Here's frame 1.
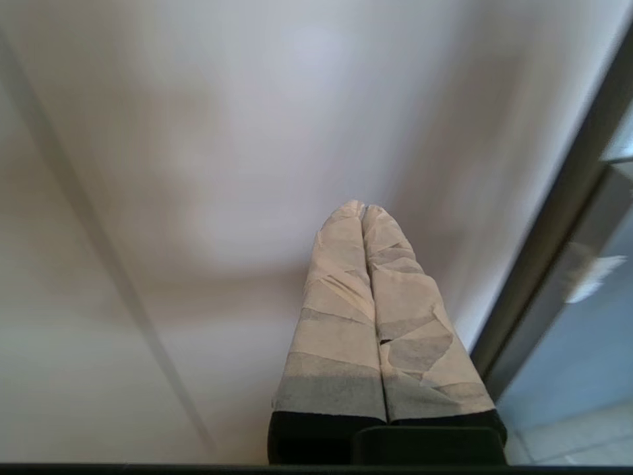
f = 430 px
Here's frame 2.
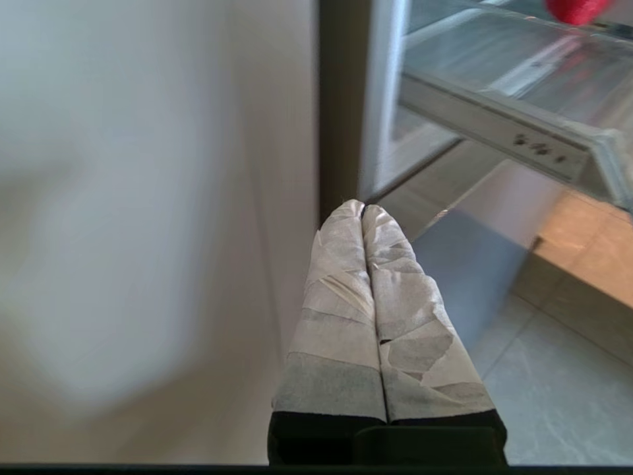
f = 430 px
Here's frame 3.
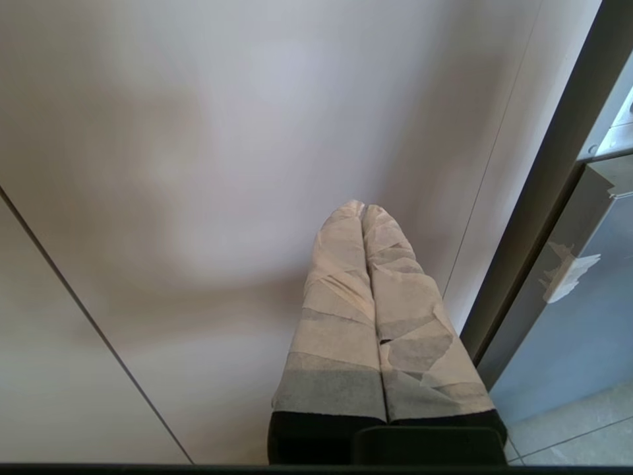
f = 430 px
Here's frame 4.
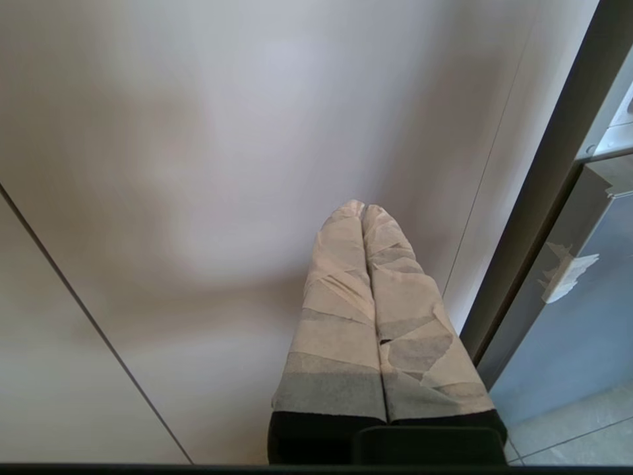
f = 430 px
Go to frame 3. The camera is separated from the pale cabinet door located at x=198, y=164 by 380 millimetres.
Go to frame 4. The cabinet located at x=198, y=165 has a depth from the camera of 381 millimetres.
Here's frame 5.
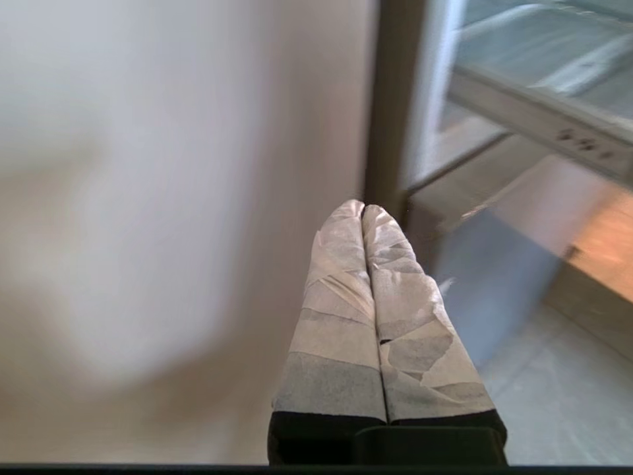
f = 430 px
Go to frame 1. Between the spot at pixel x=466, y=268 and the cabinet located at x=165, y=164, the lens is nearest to the cabinet located at x=165, y=164.
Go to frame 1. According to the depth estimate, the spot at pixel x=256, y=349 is 650 millimetres from the camera.
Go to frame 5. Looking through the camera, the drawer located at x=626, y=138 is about 345 millimetres away.
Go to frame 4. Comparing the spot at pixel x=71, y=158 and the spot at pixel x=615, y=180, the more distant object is the spot at pixel x=615, y=180.
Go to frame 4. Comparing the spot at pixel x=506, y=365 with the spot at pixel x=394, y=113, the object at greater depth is the spot at pixel x=506, y=365.
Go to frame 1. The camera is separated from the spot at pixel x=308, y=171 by 432 millimetres.
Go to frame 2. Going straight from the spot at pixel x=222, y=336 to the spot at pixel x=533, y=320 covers 1184 millimetres.
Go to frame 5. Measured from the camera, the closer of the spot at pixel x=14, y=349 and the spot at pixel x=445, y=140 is the spot at pixel x=14, y=349.
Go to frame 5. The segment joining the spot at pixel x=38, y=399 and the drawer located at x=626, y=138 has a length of 502 millimetres.
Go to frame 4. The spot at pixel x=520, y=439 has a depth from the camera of 1076 millimetres.
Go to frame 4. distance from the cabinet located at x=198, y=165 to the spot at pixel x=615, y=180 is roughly 457 millimetres
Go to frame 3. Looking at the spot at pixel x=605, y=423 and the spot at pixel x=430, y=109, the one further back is the spot at pixel x=605, y=423.
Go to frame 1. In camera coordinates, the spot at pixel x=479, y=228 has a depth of 574 millimetres.
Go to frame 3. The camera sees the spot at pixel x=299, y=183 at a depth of 430 millimetres.
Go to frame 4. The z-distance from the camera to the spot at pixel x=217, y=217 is 429 millimetres.
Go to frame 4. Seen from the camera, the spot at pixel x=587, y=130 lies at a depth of 484 millimetres.
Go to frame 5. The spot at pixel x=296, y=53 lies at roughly 300 millimetres from the camera.
